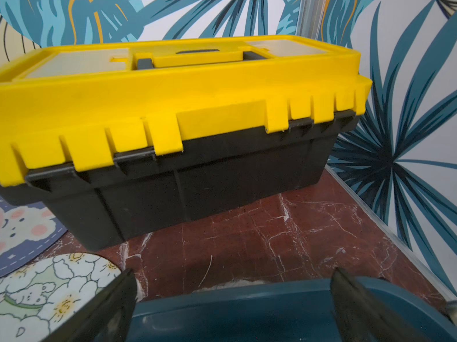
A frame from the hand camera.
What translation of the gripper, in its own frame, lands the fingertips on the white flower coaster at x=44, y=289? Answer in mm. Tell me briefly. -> That's 194 mm to the left, 108 mm down and 62 mm forward.
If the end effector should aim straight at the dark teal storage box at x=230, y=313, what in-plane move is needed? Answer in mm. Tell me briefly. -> I'd say 2 mm to the left and 63 mm down.
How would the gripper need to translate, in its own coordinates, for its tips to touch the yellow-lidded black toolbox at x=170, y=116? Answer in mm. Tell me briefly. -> You'd move 50 mm to the left, 52 mm up and 92 mm forward.
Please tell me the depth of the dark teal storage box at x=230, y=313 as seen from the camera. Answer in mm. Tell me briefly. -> Estimated at 140 mm.
